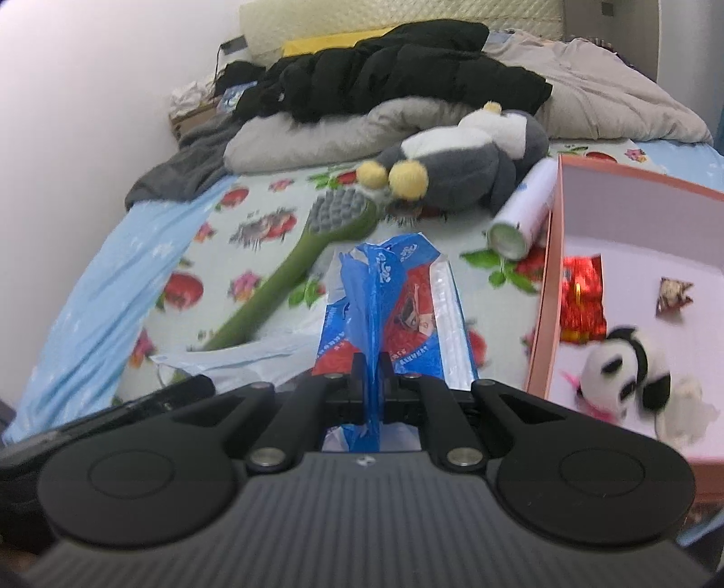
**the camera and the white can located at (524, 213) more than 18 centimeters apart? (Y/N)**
Y

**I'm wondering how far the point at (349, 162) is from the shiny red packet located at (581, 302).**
50.4 centimeters

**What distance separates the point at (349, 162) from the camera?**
64.5 centimeters

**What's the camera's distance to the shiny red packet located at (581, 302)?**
30.4 centimeters

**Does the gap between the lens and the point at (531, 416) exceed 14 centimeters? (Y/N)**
N

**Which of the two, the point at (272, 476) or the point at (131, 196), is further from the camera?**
The point at (131, 196)

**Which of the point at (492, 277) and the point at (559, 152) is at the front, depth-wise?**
The point at (492, 277)

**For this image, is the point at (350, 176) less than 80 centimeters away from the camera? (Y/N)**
Y

